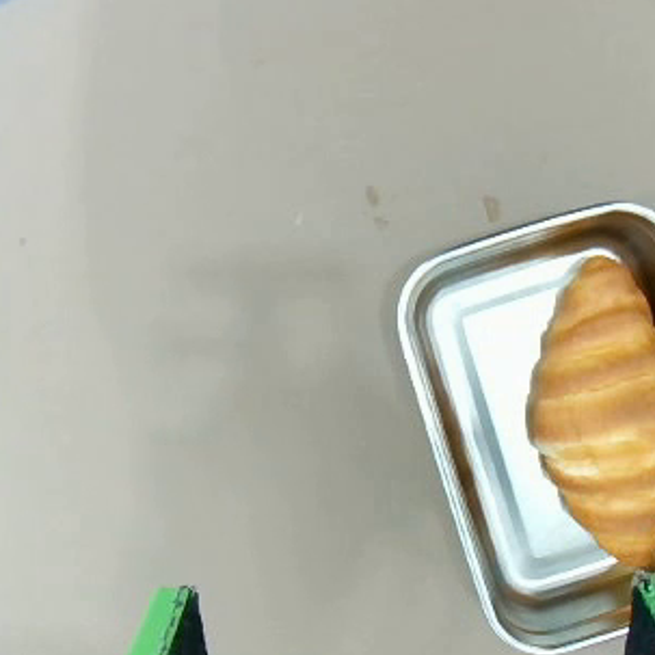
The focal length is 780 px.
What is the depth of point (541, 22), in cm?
35.9
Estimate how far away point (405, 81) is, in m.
0.366
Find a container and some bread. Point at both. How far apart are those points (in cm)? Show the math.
Container: pixel (474, 310), depth ~ 36.9 cm
Bread: pixel (604, 409), depth ~ 33.1 cm
Difference in the image plane ~ 7.0 cm
Depth difference = 36.9 - 33.1 = 3.8 cm
Total distance = sqrt(difference in the image plane**2 + depth difference**2) = sqrt(7.0**2 + 3.8**2) = 8.0 cm
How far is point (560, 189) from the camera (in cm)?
36.6
